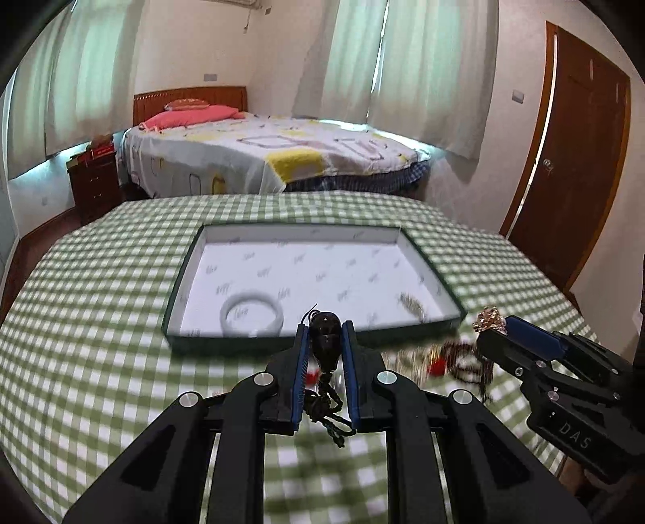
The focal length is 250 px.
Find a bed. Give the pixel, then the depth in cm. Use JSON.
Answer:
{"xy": [262, 153], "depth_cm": 61.2}

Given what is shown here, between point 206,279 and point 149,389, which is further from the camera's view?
point 206,279

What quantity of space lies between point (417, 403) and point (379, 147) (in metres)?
1.433

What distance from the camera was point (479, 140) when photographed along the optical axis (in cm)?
127.8

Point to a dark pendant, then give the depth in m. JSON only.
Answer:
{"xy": [325, 339], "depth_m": 0.115}

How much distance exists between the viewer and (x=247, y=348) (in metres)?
0.212

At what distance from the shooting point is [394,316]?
11.31 inches

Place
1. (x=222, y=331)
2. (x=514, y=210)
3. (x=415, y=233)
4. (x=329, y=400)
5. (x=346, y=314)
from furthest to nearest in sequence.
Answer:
(x=514, y=210)
(x=415, y=233)
(x=346, y=314)
(x=222, y=331)
(x=329, y=400)

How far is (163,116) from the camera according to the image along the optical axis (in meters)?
1.432

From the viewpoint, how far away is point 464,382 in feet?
0.715

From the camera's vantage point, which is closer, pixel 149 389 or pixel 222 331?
pixel 149 389

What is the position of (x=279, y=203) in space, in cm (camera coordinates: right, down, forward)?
(-10.3, -14.6, 52.9)

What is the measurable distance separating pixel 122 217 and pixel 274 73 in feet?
8.095

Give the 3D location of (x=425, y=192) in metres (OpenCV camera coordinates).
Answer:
(0.764, -0.590, 1.721)

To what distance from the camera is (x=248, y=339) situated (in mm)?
202

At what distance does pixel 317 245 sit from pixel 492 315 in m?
0.284

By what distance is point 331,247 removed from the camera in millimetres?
390

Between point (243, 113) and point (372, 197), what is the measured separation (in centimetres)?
225.4

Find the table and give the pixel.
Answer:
(101,363)

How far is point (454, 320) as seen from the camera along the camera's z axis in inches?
9.96

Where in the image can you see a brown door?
(577, 153)

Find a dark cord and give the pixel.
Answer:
[329, 407]
